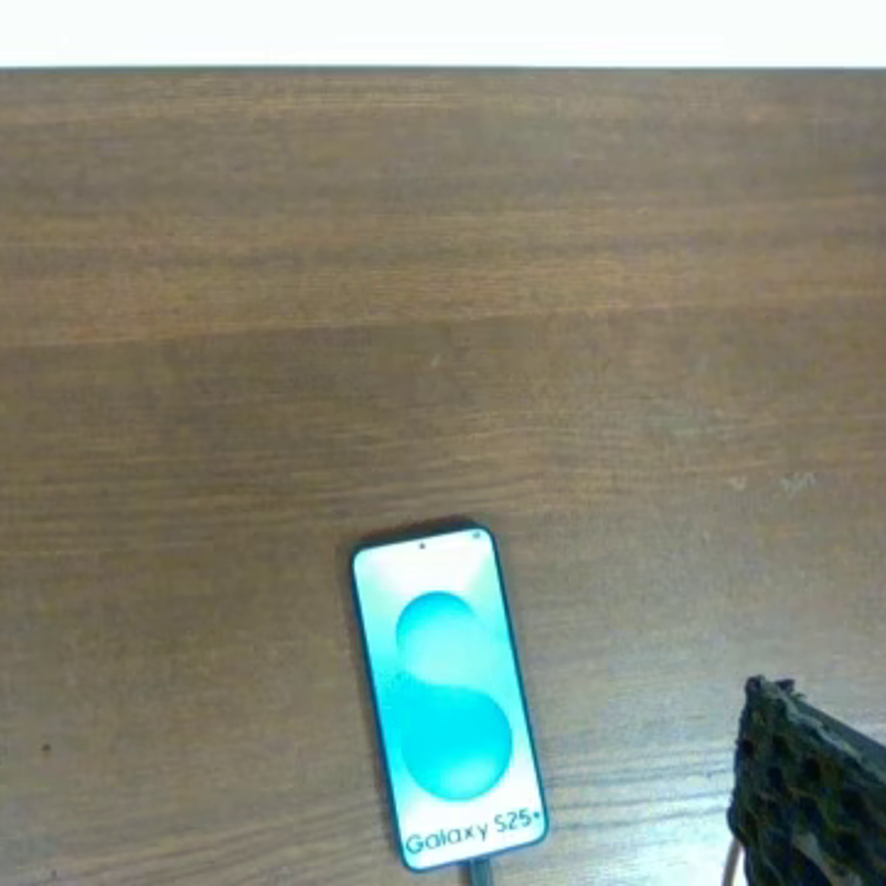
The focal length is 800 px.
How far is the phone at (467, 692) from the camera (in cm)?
40.3
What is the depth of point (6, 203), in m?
0.403
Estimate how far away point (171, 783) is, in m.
0.377
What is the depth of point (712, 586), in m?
0.434
